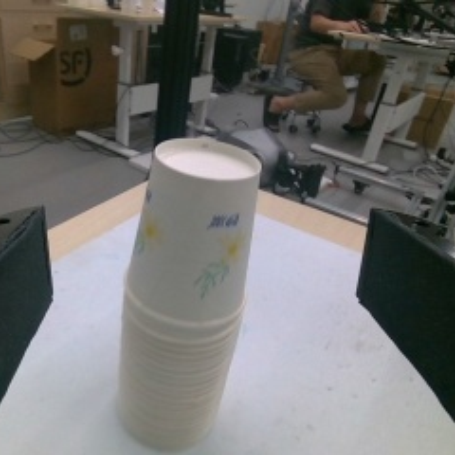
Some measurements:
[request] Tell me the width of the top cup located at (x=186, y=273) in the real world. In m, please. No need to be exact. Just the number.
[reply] 0.06
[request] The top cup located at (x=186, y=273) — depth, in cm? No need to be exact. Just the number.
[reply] 20
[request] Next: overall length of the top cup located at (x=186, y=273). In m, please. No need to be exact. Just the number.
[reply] 0.09
